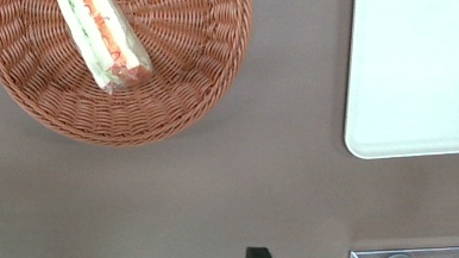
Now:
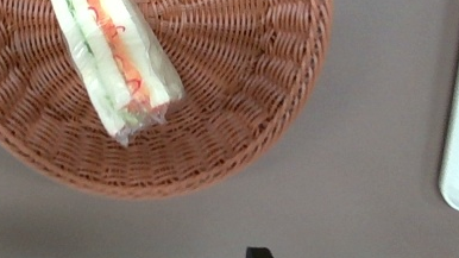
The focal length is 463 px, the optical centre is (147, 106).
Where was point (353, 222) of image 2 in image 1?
[283, 169]
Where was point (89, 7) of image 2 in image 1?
[85, 5]
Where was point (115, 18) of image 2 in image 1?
[103, 12]
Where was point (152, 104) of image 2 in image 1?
[128, 67]
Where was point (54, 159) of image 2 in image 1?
[58, 117]
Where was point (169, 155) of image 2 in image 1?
[143, 114]
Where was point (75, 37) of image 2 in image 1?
[75, 25]
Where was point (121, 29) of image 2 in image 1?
[107, 19]
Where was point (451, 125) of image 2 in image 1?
[348, 92]
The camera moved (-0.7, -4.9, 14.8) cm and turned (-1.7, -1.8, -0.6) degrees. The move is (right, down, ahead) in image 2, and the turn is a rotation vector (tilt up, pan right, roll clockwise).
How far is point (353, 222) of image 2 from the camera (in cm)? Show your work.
In image 1: (283, 169)
Lens distortion: small
With the camera's turn undone = (283, 169) rotated by (1.7, 1.8, 0.6) degrees = (298, 157)
Parallax in y = 157 - 222 = -65 px
Pixels from centre = 157 - 106 = 51 px
Depth = (focal length · move down - pixels from centre · move ahead) / parallax = (463 · (-4.9) - 51 · 14.8) / (-65) = (-2268.7 - 754.8) / (-65) = -3023.5 / (-65) = 46.5 cm
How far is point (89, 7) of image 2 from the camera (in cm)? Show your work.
In image 1: (85, 5)
Lens distortion: small
With the camera's turn undone = (85, 5) rotated by (1.7, 1.8, 0.6) degrees = (101, -10)
Parallax in y = -10 - 7 = -17 px
Pixels from centre = -10 - 106 = -116 px
Depth = (focal length · move down - pixels from centre · move ahead) / parallax = (463 · (-4.9) - (-116) · 14.8) / (-17) = (-2268.7 - (-1716.8)) / (-17) = -551.9 / (-17) = 32.5 cm
